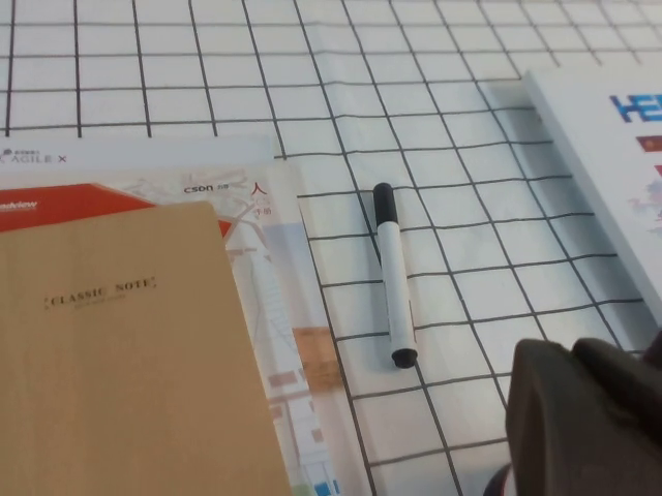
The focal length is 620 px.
Input: which is nearer, the spot at pixel column 365, row 262 or the spot at pixel column 223, row 290
Output: The spot at pixel column 223, row 290
Input: Give the depth of the spot at pixel column 602, row 79 relative to the camera.
Output: 538 mm
Input: Let me know the depth of the spot at pixel column 272, row 202.
Output: 433 mm
Input: Answer this for the image: the spot at pixel column 533, row 297 closer to the camera than the spot at pixel column 53, row 272? Yes or no?
Output: No
Input: Give me the depth of the spot at pixel column 180, row 162.
Output: 444 mm
Input: What is the true 3D distance from the spot at pixel column 365, row 262 to the spot at pixel column 180, row 162?
Output: 149 mm
Input: For the log: distance between the spot at pixel column 602, row 79 and the spot at pixel column 533, row 297?
Output: 228 mm
